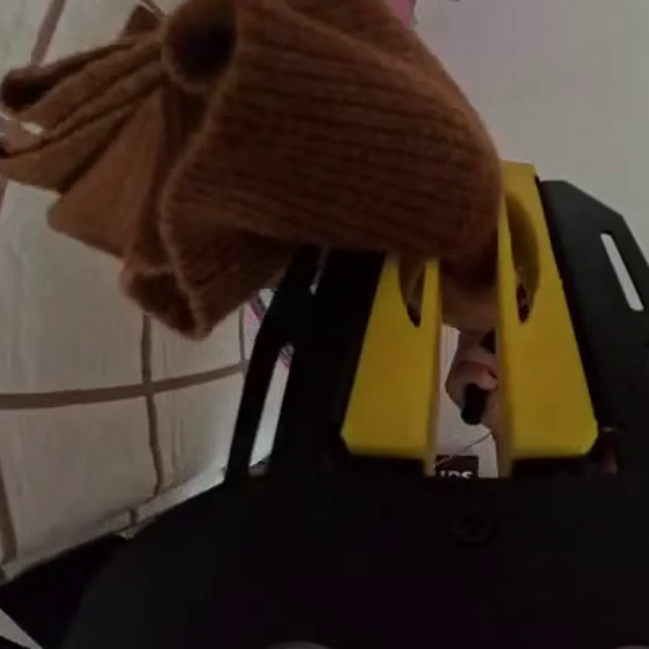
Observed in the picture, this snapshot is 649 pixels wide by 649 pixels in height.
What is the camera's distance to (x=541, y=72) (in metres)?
1.59

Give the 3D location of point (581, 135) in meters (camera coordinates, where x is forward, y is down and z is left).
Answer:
(1.533, -0.738, -1.045)

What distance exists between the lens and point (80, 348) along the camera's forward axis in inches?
20.65

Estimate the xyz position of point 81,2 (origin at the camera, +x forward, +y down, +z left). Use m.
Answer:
(0.413, -0.330, 0.312)

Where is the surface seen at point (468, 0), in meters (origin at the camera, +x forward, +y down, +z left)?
(1.696, -1.518, -0.626)

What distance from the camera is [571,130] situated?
1.55m

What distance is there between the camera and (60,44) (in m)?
0.41

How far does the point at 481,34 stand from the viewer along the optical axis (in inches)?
66.40

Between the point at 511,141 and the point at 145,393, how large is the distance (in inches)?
65.10

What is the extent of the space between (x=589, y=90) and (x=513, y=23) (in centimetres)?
50.4

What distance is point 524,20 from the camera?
160.6 centimetres

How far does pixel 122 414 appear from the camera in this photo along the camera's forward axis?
23.53 inches

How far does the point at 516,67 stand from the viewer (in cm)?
163.3

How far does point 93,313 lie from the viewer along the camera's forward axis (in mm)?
538

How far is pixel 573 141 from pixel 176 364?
1.69 metres
